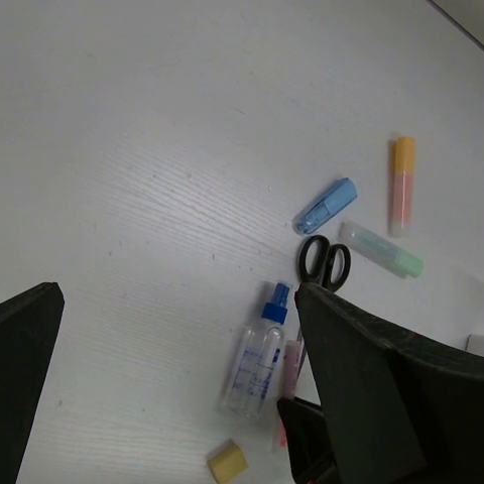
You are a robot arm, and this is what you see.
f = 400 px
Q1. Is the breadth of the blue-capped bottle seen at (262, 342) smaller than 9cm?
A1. yes

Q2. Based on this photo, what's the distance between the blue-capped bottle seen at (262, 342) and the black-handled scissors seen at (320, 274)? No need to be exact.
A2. 10cm or so.

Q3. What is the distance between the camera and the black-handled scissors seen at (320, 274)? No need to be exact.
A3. 42cm.

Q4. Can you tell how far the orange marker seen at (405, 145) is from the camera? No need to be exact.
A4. 46cm from the camera.

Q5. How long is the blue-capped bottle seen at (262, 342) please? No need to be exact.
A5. Somewhere around 13cm.

